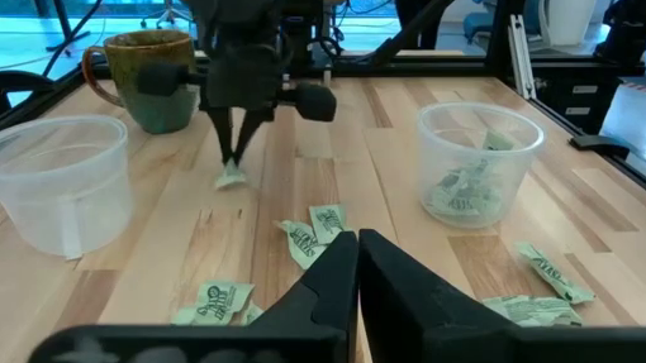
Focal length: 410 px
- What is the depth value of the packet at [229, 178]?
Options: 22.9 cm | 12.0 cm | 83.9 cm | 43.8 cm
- 43.8 cm
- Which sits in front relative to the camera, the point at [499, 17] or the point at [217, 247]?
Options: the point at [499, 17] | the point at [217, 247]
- the point at [217, 247]
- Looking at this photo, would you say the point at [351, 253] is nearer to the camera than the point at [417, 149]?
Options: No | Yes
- Yes
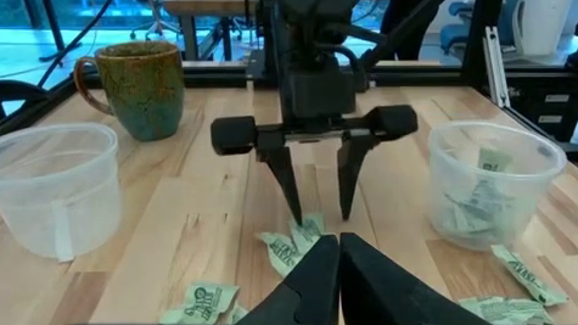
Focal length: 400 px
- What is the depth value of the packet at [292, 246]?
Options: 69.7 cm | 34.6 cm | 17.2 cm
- 34.6 cm
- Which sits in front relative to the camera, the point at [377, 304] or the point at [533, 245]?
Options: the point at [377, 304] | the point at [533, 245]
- the point at [377, 304]
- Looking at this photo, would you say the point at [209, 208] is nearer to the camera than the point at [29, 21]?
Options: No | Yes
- Yes
